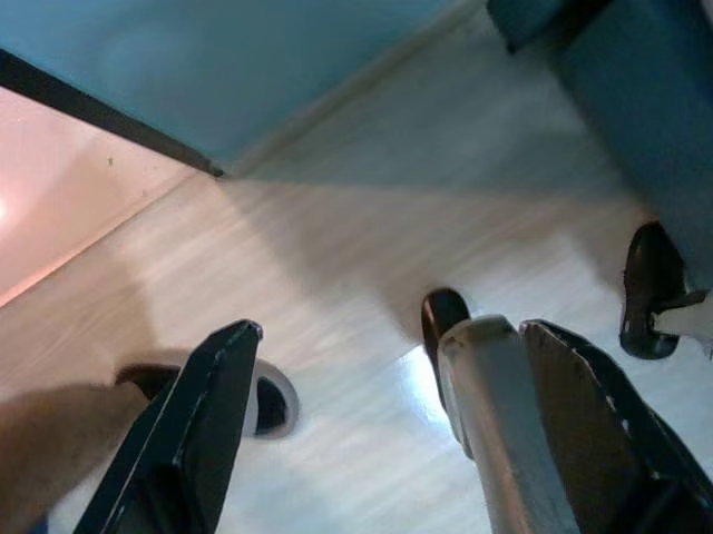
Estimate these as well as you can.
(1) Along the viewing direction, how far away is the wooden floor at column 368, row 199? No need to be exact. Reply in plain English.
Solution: It's about 25in away.
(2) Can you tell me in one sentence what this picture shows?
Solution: It looks down past dark gripper jaws at a pale, wood-look floor, with people's feet in shoes and blue-green panels around the edges.
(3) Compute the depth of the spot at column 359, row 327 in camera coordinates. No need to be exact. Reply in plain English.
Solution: Roughly 25in from the viewpoint.
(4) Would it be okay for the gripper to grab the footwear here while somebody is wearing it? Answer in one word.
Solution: No
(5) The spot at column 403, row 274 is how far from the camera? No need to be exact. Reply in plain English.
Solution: I'd say 25in.
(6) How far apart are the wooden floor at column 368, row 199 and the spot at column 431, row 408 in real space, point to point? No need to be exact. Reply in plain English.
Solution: About 12in apart.
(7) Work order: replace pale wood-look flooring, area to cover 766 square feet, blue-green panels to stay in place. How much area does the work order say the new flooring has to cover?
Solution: The work order says it has to cover 766 square feet.
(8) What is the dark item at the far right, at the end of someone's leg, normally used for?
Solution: Protecting the foot when walking
